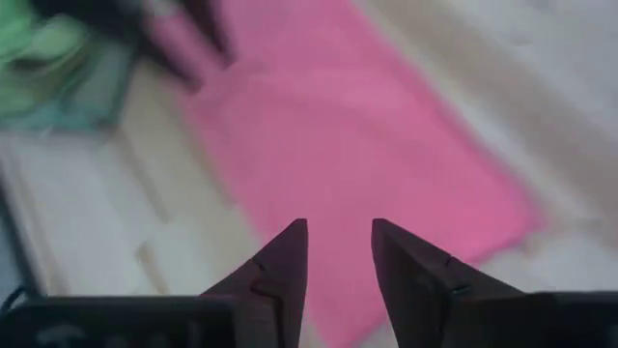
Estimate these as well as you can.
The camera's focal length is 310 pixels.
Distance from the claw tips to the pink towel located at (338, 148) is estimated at 5 in.
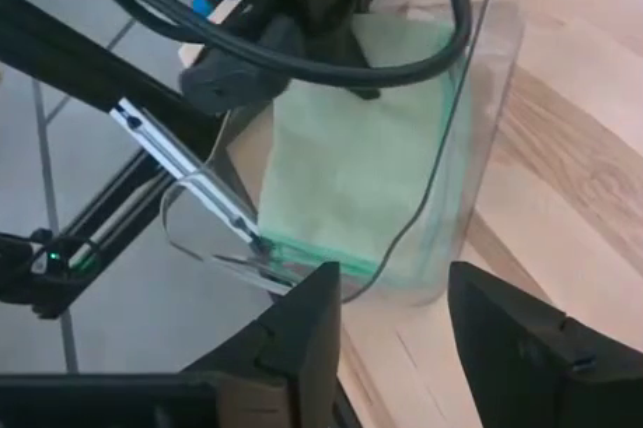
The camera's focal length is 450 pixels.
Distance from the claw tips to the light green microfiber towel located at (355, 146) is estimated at 8 in.
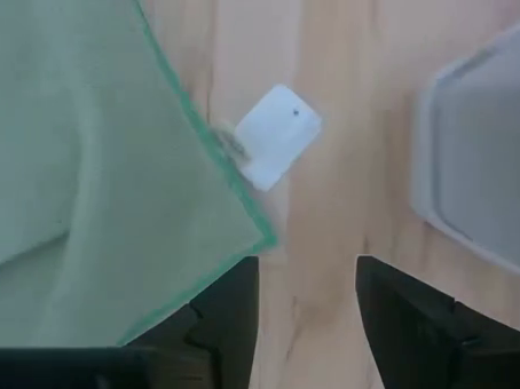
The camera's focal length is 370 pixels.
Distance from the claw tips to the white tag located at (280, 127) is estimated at 4 in.
